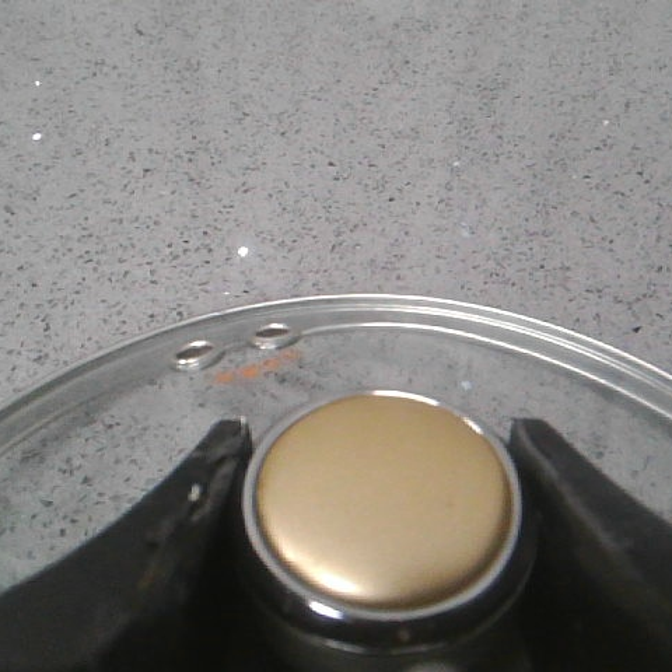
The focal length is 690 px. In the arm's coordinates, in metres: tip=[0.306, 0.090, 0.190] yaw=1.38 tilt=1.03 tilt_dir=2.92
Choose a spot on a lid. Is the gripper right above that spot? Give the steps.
Lid: at (49, 468)
Going straight down, the gripper lands at: (376, 504)
Gap right in the picture ≈ -0.089 m
Gap up in the picture ≈ 0.042 m
Picture right, in the arm's axes = (cos(yaw), sin(yaw)) = (cos(1.38), sin(1.38)) = (0.190, 0.982)
Picture up, in the arm's axes = (-sin(yaw), cos(yaw)) = (-0.982, 0.190)
Move = gap right × picture right + gap up × picture up = -0.089 × (0.190, 0.982) + 0.042 × (-0.982, 0.190) = (-0.058, -0.079) m
Goal = tip + move = (0.306, 0.090) + (-0.058, -0.079) = (0.248, 0.011) m
Distance to move = √((-0.058)² + (-0.079)²) = 0.098 m
Lined up (within 0.02 m)? 0.098 ≥ 0.02, so no
